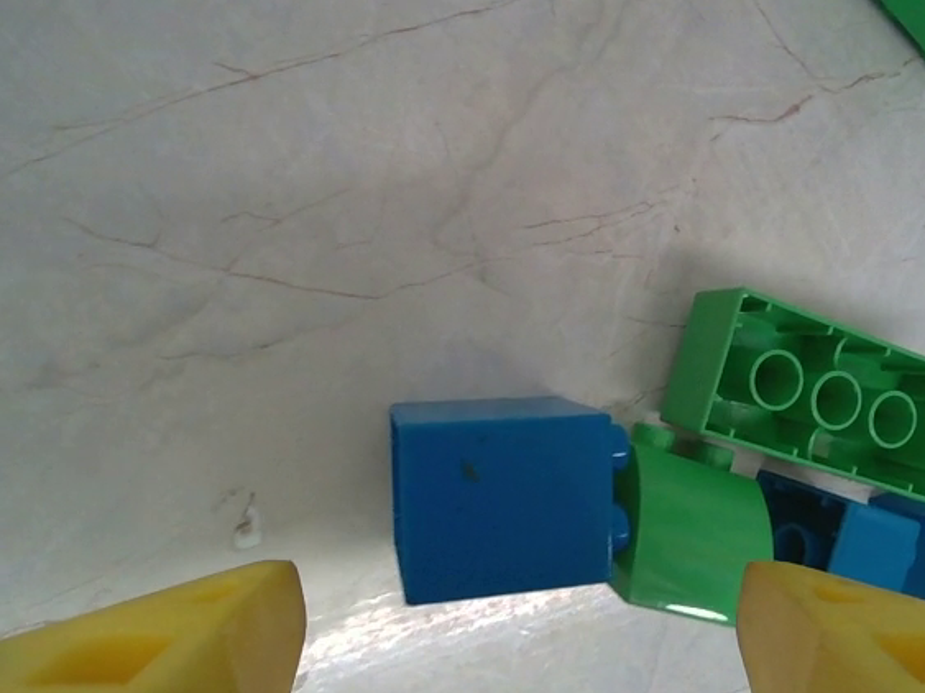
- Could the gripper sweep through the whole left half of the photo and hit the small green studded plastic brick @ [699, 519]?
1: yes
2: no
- 2: no
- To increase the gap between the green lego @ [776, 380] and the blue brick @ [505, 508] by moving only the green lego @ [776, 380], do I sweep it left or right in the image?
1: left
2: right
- 2: right
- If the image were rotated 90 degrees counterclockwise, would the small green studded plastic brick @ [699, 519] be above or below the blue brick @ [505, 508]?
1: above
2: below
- 1: above
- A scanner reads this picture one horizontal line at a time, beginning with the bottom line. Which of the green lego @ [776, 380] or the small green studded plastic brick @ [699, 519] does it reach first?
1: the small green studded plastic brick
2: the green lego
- 1: the small green studded plastic brick
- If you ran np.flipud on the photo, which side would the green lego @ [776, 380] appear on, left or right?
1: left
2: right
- 2: right
